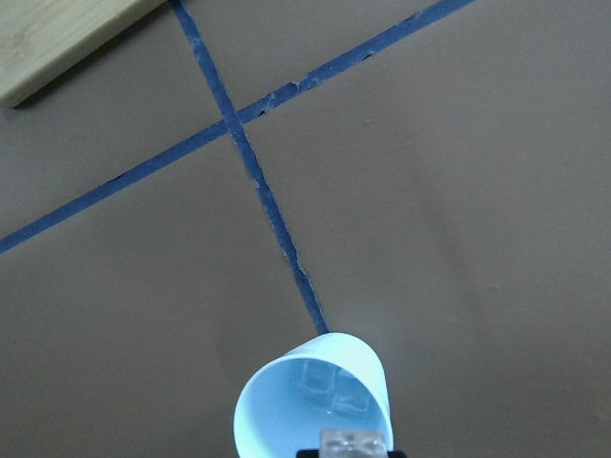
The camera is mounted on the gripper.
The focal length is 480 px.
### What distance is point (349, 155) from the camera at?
300 millimetres

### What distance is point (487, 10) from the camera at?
278 millimetres

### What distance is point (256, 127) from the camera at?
314 millimetres

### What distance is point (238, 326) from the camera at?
323 millimetres

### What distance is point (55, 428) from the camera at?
362 millimetres

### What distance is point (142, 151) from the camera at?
335 millimetres

